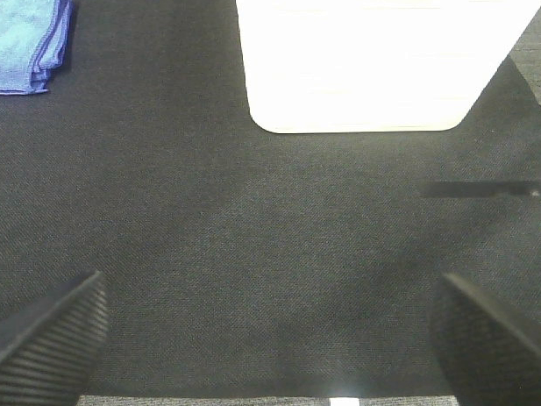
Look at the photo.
Range to the point at column 63, row 276?
Answer:
358 millimetres.
Which one's further back, the point at column 376, row 189 or the point at column 375, row 310?
Answer:
The point at column 376, row 189.
I want the one farther from the camera, the point at column 385, row 259 or the point at column 86, row 324.
Answer:
The point at column 385, row 259.
What's the straight distance from the point at column 86, row 324 over to the point at column 410, row 243?
Answer:
321 millimetres.
What is the depth value of the point at column 196, row 308?
Answer:
344 millimetres.
